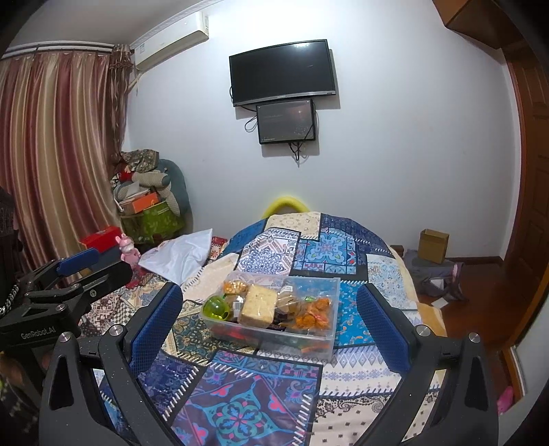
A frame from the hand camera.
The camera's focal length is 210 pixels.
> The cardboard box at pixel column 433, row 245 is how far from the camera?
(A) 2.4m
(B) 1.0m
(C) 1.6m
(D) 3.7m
B
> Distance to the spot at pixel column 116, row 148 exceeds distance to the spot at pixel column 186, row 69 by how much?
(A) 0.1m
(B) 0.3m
B
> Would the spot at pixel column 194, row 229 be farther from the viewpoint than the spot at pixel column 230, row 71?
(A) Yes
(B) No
A
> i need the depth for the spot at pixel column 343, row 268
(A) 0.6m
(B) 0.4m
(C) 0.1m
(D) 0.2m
A
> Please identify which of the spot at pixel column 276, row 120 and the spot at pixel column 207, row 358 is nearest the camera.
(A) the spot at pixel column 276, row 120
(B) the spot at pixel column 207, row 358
B
